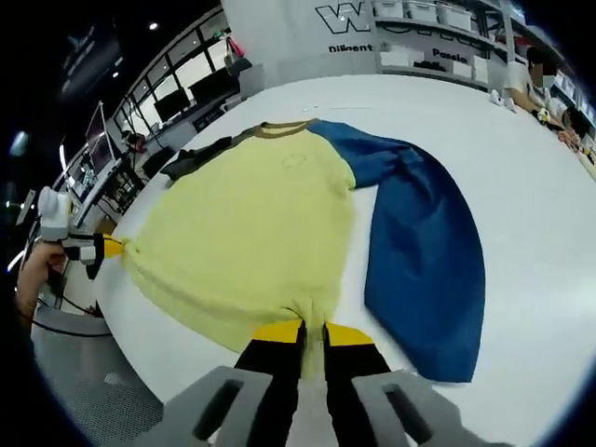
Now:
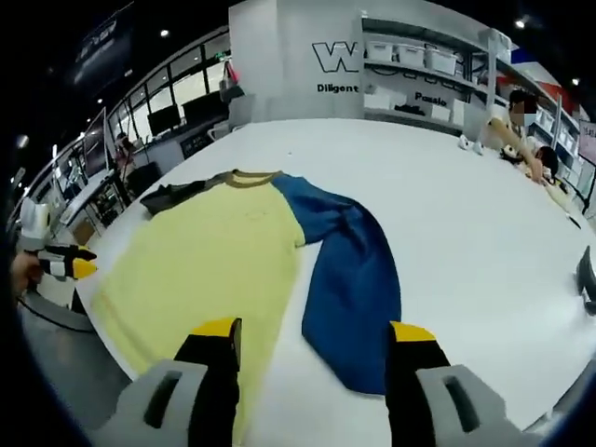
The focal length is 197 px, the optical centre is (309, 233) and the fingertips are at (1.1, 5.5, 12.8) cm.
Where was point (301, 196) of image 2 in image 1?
[345, 138]
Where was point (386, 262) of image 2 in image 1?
[461, 211]
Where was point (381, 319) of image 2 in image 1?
[462, 287]
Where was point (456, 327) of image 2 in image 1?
[548, 293]
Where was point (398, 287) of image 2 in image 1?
[478, 244]
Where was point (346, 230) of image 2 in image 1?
[405, 174]
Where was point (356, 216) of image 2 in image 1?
[415, 158]
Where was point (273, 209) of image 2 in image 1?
[315, 153]
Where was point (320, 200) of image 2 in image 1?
[369, 142]
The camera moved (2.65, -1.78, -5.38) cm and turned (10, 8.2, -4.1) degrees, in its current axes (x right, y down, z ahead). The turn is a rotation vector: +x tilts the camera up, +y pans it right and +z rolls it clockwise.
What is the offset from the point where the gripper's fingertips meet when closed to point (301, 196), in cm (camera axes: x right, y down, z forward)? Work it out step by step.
In image 1: (345, 138)
Lens distortion: too large to triangulate
Estimated depth ~ 32.8 cm
Right of the camera ~ -1.5 cm
Down from the camera ~ -6.3 cm
From the fingertips = (right, down, depth) - fingertips = (-1.5, -6.3, 32.8) - (1.1, 5.5, 12.8) = (-2.6, -11.8, 20.0) cm
Would closing now pinch that exact spot? no
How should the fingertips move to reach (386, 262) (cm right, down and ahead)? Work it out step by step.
In image 1: (461, 211)
Lens distortion: too large to triangulate
Estimated depth ~ 20.8 cm
Right of the camera ~ 8.7 cm
Down from the camera ~ 3.2 cm
From the fingertips = (right, down, depth) - fingertips = (8.7, 3.2, 20.8) - (1.1, 5.5, 12.8) = (7.6, -2.3, 8.0) cm
Would closing now pinch that exact spot? no
